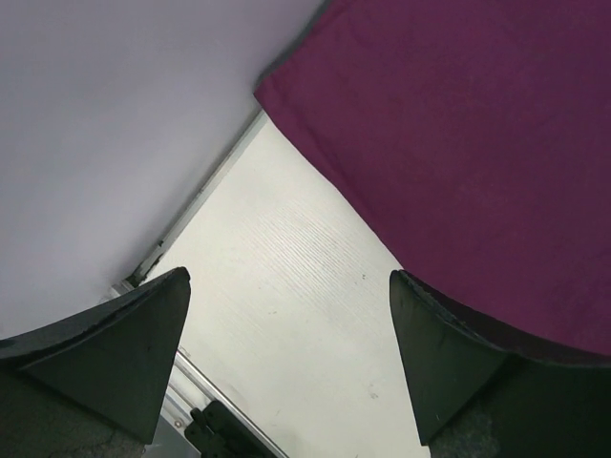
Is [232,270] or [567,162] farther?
[232,270]

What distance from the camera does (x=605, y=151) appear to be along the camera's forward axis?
1.055 ft

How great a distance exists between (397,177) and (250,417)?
0.330 metres

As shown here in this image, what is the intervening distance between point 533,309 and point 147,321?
0.352 m

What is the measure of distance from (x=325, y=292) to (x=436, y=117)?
0.208 metres

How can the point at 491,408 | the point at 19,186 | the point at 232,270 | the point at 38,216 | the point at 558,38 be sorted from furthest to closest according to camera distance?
the point at 232,270 > the point at 558,38 > the point at 38,216 > the point at 19,186 > the point at 491,408

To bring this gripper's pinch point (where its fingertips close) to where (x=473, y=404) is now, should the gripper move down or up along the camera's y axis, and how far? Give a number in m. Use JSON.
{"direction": "down", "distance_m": 0.018}

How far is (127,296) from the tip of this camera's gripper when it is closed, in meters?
0.061

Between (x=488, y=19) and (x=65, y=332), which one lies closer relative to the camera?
(x=65, y=332)

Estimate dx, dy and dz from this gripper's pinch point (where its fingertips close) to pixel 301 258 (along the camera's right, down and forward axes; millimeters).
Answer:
(2, 10, 257)

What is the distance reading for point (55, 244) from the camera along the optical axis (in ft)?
1.049

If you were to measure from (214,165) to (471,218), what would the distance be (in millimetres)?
274

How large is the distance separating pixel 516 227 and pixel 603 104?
0.124 meters

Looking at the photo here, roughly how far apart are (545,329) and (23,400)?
1.295 feet

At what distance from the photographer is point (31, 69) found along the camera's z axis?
0.187 metres

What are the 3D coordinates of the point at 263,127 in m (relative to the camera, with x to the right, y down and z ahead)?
(-0.043, -0.111, 0.395)

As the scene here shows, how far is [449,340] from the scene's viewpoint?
0.293 feet

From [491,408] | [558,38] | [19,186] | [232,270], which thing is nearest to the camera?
[491,408]

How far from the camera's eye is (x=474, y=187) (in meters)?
0.351

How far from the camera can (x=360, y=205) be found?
0.372 metres

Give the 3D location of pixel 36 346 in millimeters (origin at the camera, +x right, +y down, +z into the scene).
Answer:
(-52, 22, 72)

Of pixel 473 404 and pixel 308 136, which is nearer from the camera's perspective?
pixel 473 404

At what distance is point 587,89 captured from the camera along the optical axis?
0.320 m

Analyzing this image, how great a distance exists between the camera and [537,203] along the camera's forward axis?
338mm

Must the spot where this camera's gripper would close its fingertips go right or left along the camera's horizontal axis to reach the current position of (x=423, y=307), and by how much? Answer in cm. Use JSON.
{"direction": "right", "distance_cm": 3.9}

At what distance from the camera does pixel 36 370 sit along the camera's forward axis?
6.5 centimetres

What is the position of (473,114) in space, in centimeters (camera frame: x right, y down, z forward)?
(15.7, -11.1, 34.6)
